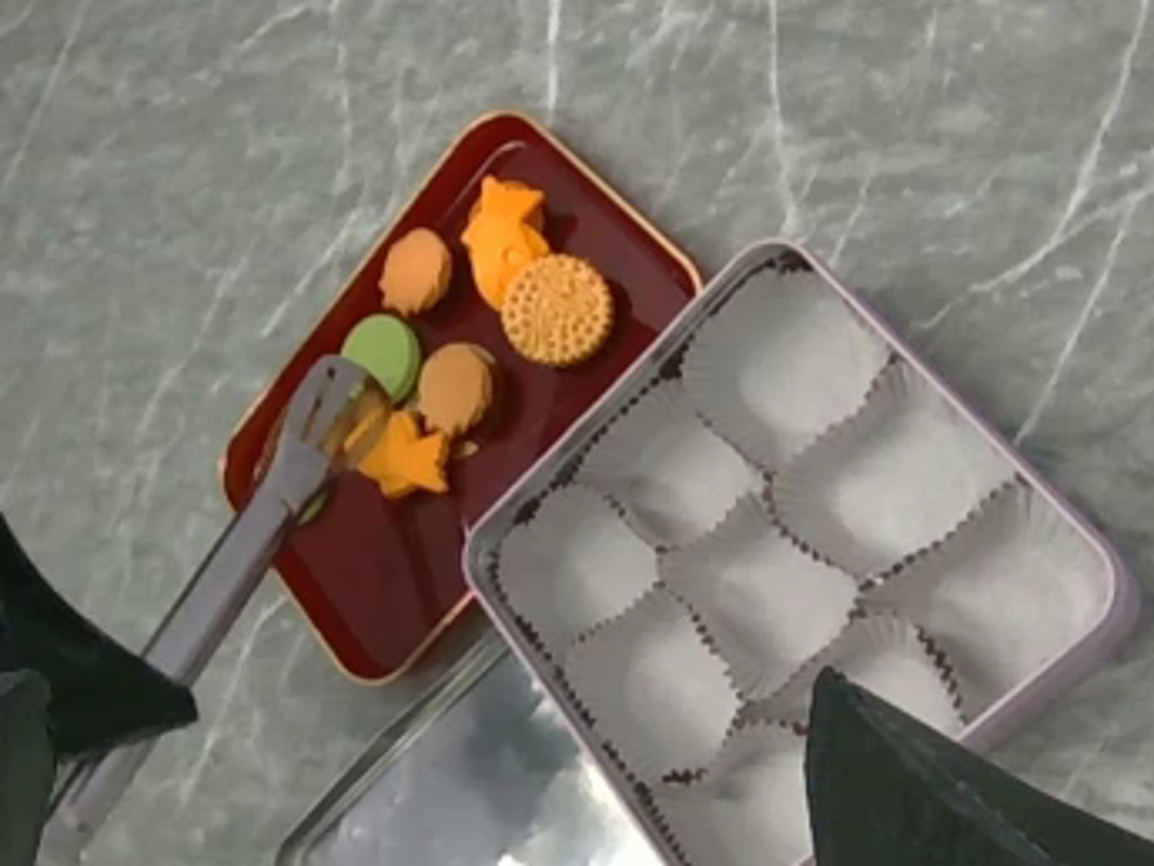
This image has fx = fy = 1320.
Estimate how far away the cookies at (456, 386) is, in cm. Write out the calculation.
True size ≈ 4.2 cm
Edges: (436, 429), (477, 345)
Size in pixels = √((477 - 436)² + (429 - 345)²) = 93 px
Distance = focal length · true size / size in pixels = 1320 · 4.2 / 93 = 59.6 cm
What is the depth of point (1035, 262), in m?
0.476
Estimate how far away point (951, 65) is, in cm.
50.4
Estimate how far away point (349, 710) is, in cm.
62.6
